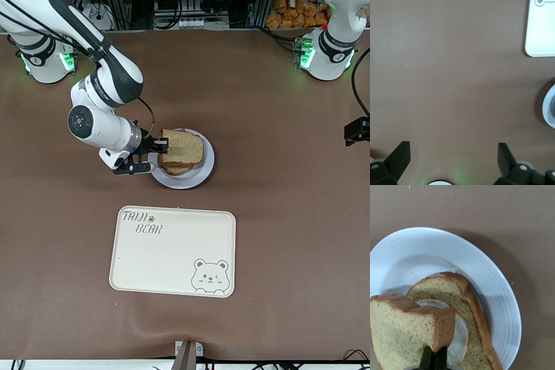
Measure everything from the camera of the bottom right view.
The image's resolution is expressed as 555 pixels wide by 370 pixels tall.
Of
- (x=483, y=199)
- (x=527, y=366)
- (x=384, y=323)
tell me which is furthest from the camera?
(x=527, y=366)

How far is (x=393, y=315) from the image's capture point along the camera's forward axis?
0.561 feet

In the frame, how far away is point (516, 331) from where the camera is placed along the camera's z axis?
19.8 cm

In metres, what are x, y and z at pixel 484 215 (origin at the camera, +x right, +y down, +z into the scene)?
(0.023, -0.065, 0.208)

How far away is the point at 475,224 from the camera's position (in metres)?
0.214

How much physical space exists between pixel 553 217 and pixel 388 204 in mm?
193

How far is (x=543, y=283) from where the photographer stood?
8.15 inches

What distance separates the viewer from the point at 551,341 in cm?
22.3

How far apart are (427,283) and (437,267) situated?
0.023m

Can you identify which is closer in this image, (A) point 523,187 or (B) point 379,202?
(A) point 523,187

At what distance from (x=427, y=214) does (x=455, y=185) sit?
1.83 inches

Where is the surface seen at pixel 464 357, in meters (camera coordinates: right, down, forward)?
(0.002, 0.092, 0.215)

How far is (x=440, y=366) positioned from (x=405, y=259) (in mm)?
142

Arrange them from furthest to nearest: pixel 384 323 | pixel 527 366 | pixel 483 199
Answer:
pixel 527 366 → pixel 483 199 → pixel 384 323

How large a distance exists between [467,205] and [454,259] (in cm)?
6.2

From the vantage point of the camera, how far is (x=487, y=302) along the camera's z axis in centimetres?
20.4

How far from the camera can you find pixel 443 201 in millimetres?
218

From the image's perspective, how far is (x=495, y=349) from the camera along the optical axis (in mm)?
215

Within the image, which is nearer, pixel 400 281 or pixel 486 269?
pixel 486 269

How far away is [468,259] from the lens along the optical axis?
0.639 feet

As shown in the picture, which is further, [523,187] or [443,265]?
[443,265]

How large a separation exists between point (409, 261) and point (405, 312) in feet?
0.280

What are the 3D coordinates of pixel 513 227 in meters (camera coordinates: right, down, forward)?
(0.052, -0.051, 0.201)
